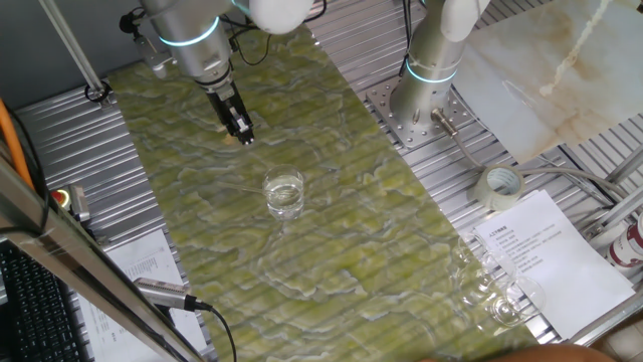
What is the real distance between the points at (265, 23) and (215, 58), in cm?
15.5
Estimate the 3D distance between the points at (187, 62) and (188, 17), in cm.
8.9
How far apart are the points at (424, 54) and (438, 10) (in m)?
0.130
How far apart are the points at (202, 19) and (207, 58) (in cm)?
7.0
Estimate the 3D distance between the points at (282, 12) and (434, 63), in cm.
53.0
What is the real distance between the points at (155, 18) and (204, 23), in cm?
7.0
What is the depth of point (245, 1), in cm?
63.5
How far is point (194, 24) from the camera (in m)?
0.693
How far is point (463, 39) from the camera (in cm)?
102.2
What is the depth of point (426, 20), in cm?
100.0
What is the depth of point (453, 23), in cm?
95.0
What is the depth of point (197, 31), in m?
0.704
